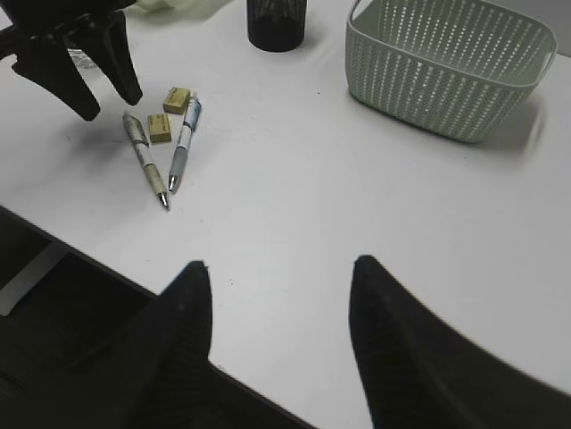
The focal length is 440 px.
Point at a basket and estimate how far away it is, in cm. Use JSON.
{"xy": [417, 63], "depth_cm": 43.2}
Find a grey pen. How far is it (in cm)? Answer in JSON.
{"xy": [194, 107], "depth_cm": 49.1}
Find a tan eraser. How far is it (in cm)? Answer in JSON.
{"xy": [159, 125], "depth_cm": 46.6}
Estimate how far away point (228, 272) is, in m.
0.38
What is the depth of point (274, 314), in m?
0.35
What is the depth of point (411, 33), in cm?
56.1
